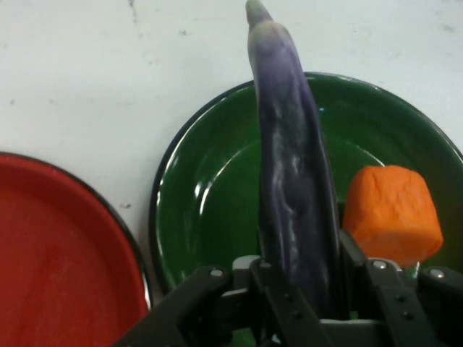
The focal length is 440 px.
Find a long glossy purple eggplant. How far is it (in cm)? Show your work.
Location: (298, 210)
Opposite edges: (261, 162), (326, 156)
Span in pixels = sqrt((326 - 261)^2 + (162 - 156)^2) = 65 px
Physical span: about 2.5 cm
Distance from the camera = focal length * physical span / span in pixels = 440 * 2.5 / 65 = 16.9 cm
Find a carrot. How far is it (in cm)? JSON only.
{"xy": [391, 220], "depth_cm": 24.7}
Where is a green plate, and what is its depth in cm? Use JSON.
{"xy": [203, 218], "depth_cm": 30.0}
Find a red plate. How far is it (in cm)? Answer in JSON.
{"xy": [74, 287], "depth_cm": 28.2}
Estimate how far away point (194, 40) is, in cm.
37.3
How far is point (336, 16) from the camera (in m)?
0.389
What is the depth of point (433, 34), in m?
0.385
